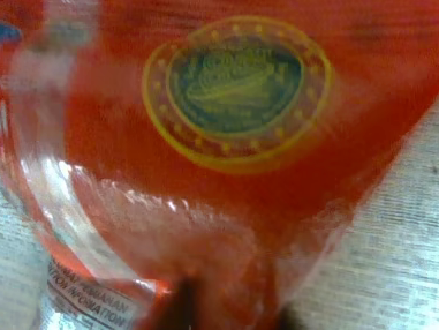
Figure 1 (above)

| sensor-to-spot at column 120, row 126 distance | 10.9cm |
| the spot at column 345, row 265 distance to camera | 10.6cm |
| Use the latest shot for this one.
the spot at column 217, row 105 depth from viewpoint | 9.1cm |
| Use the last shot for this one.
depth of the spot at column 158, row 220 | 10.5cm |
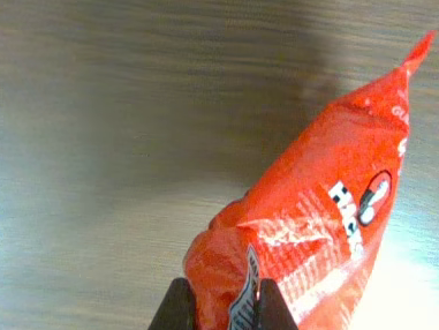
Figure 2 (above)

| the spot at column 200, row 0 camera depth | 18.3cm |
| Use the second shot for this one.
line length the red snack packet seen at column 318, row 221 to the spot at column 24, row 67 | 16.6cm |
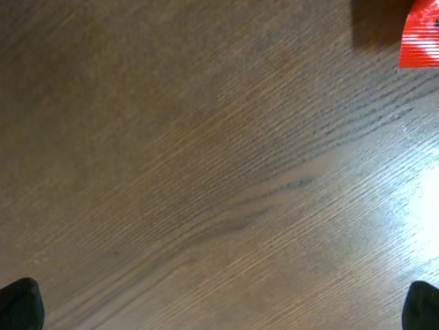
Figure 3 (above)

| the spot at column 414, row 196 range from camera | 25.2cm |
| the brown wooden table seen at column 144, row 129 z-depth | 23.8cm |
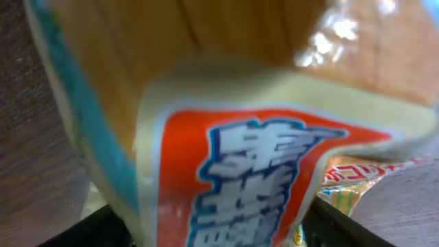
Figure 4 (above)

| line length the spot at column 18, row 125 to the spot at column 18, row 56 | 3.6cm |
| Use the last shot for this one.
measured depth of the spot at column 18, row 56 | 9.0cm |
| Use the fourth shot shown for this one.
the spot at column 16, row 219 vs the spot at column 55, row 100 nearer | The spot at column 55, row 100 |
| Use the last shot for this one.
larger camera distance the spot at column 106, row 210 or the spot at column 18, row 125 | The spot at column 18, row 125 |
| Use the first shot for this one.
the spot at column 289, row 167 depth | 9.0cm |
